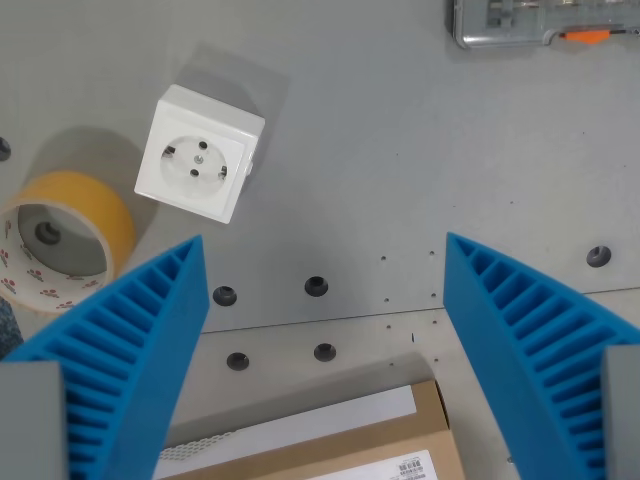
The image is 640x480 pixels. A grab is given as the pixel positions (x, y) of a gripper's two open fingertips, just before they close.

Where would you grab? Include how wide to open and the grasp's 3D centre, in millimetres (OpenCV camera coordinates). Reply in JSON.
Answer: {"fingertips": [[138, 129], [264, 173]], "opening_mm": 83, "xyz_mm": [-78, -61, 393]}

